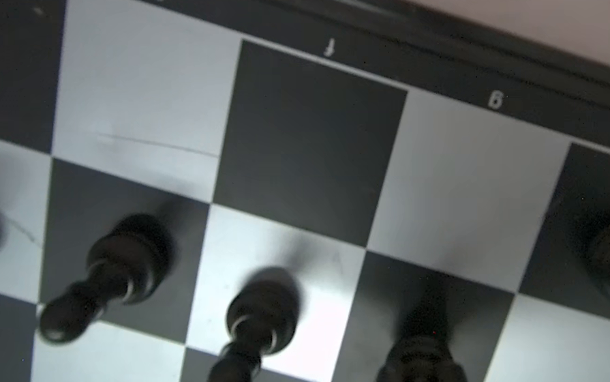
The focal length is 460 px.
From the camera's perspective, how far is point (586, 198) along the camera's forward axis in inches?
3.48

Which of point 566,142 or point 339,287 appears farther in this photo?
point 339,287

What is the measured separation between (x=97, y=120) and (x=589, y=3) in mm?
114

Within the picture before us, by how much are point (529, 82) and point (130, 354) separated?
112mm

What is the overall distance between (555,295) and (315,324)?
5.6cm

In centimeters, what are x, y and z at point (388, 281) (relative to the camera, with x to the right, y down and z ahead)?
(2.0, 1.9, 10.7)

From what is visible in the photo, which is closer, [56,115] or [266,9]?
[266,9]

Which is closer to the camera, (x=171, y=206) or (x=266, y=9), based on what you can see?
(x=266, y=9)

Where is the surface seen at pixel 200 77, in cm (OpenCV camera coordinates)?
(-2.1, -2.3, 10.2)

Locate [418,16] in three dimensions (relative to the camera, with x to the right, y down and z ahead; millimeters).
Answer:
(22, -32, 85)

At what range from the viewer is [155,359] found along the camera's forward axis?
0.13m

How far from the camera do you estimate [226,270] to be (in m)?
0.12

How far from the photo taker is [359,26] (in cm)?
8.9

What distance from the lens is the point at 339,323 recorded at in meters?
0.11

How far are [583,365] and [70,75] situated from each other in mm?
130

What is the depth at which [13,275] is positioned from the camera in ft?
0.43

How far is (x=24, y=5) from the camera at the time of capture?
10.7 cm

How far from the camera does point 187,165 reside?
110 mm

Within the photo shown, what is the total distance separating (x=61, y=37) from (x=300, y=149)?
53 mm

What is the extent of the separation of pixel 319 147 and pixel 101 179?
49 mm

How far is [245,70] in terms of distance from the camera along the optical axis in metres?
0.10
